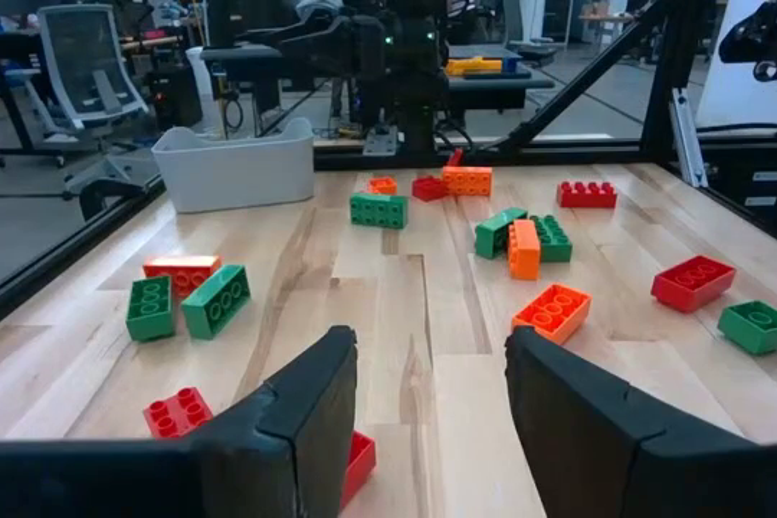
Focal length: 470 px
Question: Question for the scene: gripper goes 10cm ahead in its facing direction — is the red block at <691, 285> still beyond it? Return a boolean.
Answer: true

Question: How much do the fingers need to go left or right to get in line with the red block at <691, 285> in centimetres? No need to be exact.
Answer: right: 22cm

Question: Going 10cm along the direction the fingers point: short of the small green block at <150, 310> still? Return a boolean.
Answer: true

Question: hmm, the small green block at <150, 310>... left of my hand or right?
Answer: left

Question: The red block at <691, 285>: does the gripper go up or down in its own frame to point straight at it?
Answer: down

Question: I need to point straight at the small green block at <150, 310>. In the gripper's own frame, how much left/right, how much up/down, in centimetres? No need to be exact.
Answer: left: 20cm, down: 10cm

